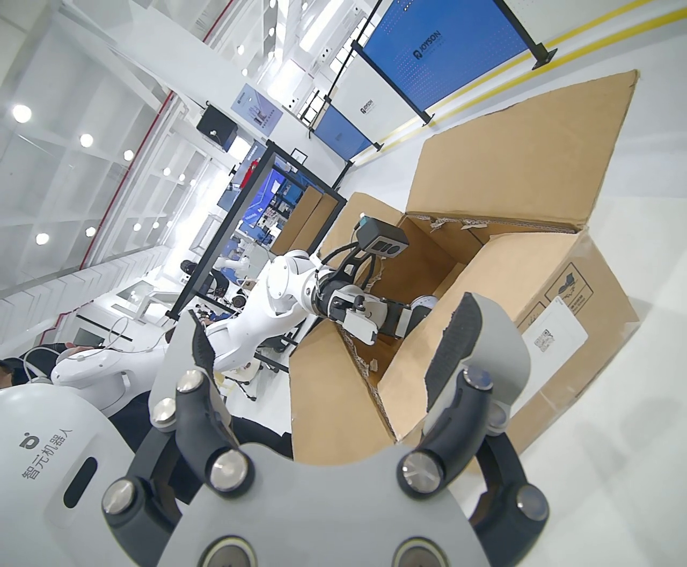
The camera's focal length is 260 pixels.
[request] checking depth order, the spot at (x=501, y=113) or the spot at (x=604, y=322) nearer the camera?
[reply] The spot at (x=604, y=322)
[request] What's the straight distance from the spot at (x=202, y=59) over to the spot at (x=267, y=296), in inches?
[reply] Approx. 177.5 in
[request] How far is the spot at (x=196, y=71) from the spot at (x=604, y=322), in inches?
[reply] Approx. 188.7 in
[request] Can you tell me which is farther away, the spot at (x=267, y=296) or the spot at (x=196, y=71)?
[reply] The spot at (x=196, y=71)
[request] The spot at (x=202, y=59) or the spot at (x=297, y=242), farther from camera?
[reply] The spot at (x=202, y=59)
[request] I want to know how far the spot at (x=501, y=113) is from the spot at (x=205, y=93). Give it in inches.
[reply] Approx. 175.9 in
